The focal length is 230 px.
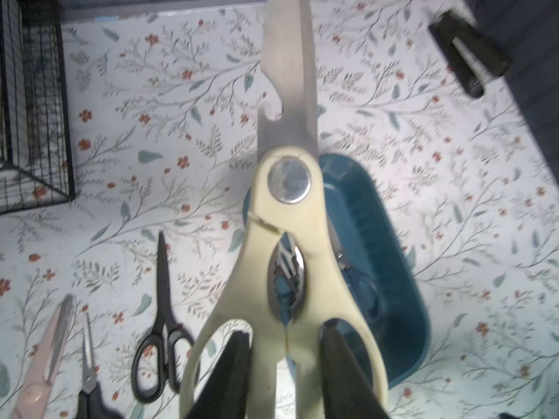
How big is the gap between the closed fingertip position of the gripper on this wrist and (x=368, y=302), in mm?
254

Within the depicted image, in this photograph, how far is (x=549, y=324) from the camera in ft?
1.130

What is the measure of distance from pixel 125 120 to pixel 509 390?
631mm

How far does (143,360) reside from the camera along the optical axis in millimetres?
271

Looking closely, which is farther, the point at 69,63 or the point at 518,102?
the point at 518,102

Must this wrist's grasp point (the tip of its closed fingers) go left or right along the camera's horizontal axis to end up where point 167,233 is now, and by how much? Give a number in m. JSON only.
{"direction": "left", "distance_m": 0.144}

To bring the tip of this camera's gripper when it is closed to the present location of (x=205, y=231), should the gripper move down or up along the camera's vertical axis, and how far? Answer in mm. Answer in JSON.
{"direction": "up", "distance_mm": 23}

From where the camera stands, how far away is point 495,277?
34.9 cm

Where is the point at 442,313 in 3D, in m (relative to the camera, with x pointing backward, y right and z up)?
(-0.327, 0.229, -0.137)

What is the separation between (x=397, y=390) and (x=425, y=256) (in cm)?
17.0

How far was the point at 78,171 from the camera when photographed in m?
0.304

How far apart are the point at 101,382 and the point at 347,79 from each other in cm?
50.8

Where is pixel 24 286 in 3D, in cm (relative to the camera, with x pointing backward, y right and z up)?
(-27.0, -29.0, -8.2)

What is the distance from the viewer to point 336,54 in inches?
15.72

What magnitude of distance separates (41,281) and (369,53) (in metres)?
0.561

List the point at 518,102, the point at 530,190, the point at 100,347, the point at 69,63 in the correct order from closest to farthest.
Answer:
the point at 100,347
the point at 69,63
the point at 530,190
the point at 518,102

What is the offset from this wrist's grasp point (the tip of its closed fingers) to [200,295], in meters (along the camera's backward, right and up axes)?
(-0.197, -0.099, -0.050)

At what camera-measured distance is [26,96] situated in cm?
31.0

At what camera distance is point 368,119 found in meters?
0.379

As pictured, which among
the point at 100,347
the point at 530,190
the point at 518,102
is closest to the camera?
the point at 100,347

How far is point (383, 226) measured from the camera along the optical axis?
27.8cm

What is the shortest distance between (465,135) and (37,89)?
0.647 m

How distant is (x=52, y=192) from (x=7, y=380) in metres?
0.193

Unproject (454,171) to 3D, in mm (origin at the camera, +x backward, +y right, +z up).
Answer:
(-379, 285, 58)

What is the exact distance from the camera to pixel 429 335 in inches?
9.72

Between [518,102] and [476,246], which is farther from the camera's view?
[518,102]
